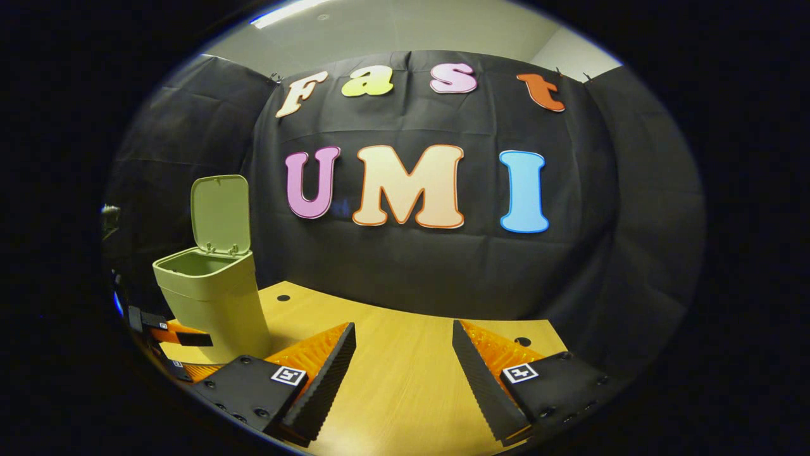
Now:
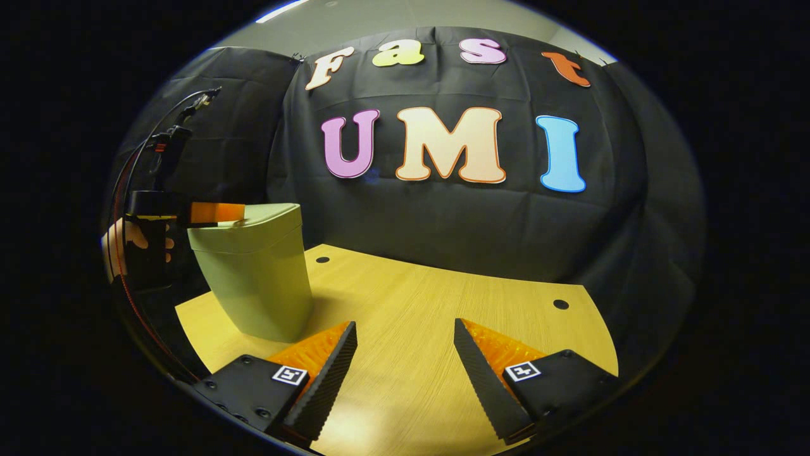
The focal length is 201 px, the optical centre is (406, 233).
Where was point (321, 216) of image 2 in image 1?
[282, 254]
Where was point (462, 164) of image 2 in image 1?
[419, 208]
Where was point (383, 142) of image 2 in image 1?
[342, 183]
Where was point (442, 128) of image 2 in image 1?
[401, 169]
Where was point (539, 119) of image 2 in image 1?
[503, 155]
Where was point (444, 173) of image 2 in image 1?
[401, 219]
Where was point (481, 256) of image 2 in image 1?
[440, 299]
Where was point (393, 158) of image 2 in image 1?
[351, 200]
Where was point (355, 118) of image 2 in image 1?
[317, 154]
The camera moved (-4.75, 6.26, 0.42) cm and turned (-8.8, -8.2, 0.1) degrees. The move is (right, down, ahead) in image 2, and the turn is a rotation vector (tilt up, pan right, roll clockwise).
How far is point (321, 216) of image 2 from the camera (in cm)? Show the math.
In image 1: (282, 254)
Lens distortion: too large to triangulate
Depth ≈ 81.6 cm
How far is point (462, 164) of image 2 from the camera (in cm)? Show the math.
In image 1: (419, 208)
Lens distortion: too large to triangulate
Depth ≈ 56.5 cm
